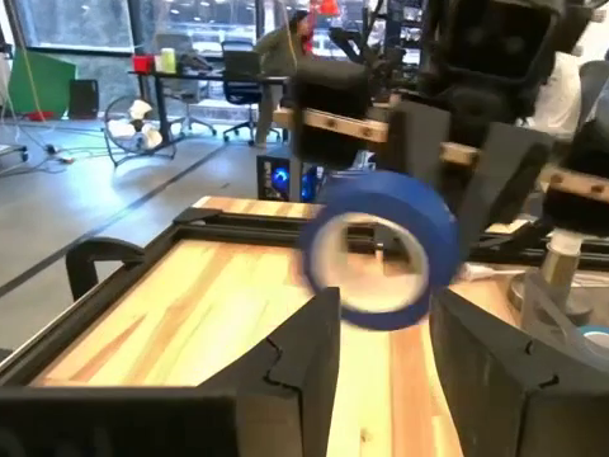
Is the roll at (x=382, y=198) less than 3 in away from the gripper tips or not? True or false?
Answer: true
